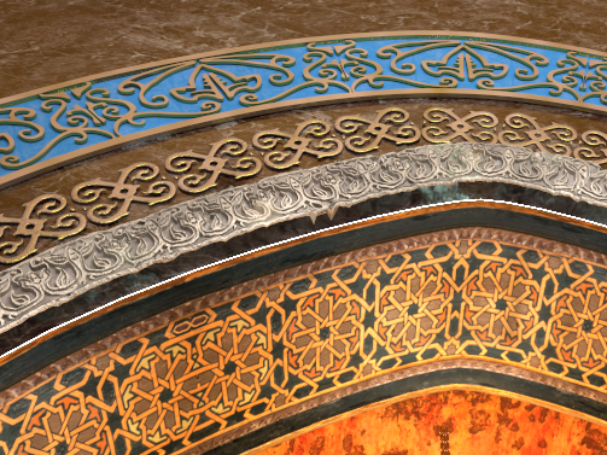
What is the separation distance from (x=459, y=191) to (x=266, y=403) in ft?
3.89

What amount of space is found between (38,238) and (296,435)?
4.65 feet

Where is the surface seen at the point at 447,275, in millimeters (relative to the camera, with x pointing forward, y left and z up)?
(4267, -590, -198)

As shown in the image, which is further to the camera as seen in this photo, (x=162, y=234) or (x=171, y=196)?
(x=171, y=196)

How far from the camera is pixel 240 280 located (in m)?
3.88

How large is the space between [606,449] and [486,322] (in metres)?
2.31

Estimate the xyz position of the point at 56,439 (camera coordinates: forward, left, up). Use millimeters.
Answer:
(3838, 812, -738)

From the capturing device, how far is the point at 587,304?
4163mm

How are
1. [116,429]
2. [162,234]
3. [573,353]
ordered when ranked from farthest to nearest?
[573,353], [116,429], [162,234]

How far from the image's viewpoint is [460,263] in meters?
4.23

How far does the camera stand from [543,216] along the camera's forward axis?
13.1ft

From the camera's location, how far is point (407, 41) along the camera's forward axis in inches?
193

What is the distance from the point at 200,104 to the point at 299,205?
0.89 meters

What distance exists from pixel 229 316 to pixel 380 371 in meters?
0.88

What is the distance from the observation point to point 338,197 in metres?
3.90

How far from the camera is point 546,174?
3.97 meters

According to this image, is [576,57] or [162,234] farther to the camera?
[576,57]

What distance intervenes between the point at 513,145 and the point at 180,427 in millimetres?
1732

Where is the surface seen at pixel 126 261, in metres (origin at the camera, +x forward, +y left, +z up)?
(3.65, 0.56, -0.12)

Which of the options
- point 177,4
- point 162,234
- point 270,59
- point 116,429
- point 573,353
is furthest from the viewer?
point 177,4

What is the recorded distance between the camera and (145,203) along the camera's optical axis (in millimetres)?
4031

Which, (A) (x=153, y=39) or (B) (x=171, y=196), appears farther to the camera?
(A) (x=153, y=39)

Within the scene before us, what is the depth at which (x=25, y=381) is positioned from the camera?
11.8 feet
